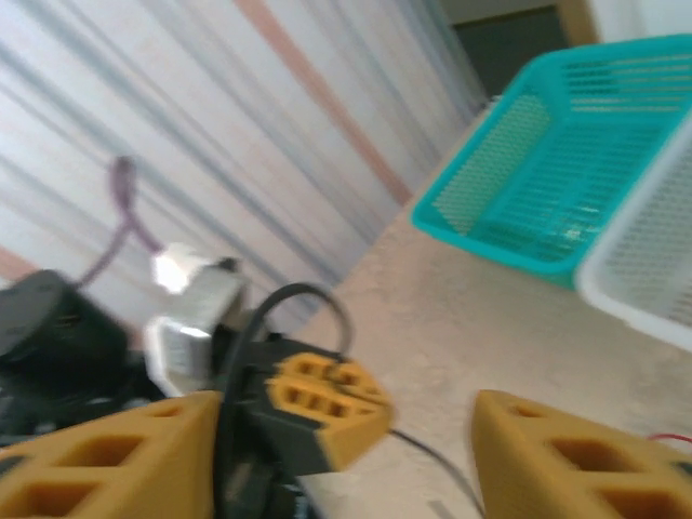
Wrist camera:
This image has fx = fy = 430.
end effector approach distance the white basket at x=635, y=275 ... 0.30 m.
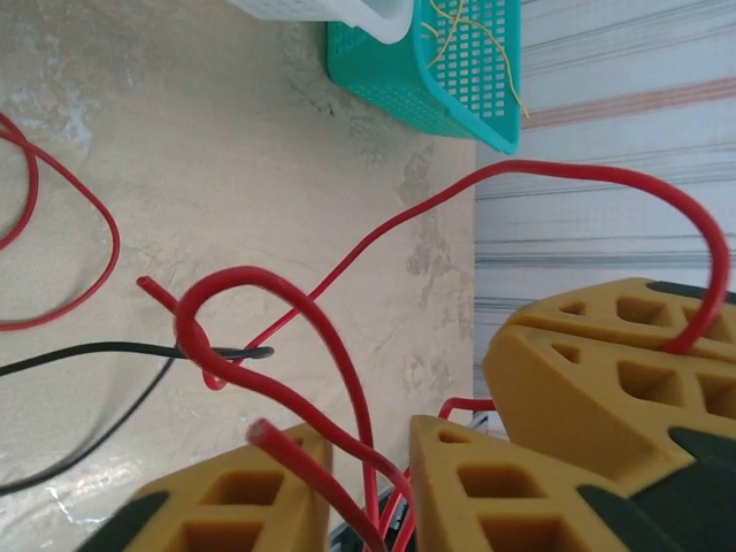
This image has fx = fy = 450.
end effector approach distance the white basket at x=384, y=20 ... 0.24 m.
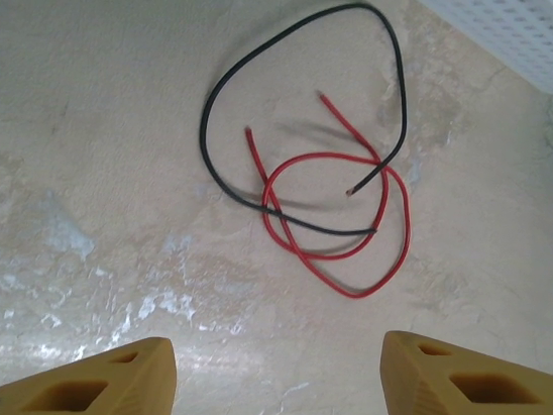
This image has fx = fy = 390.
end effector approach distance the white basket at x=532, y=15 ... 0.16 m.
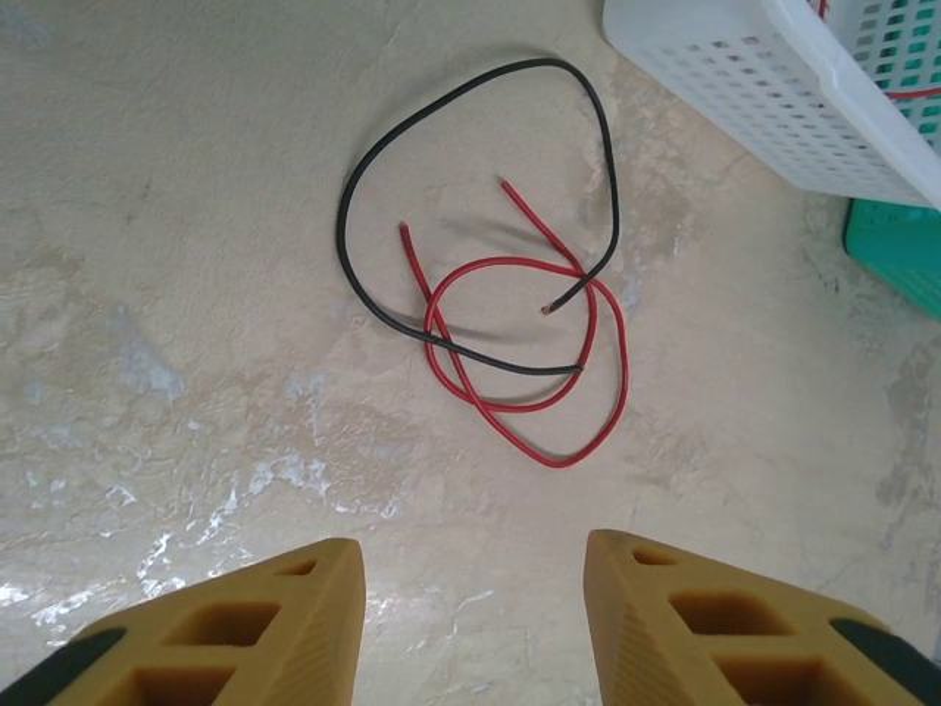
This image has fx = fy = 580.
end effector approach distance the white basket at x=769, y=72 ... 0.18 m.
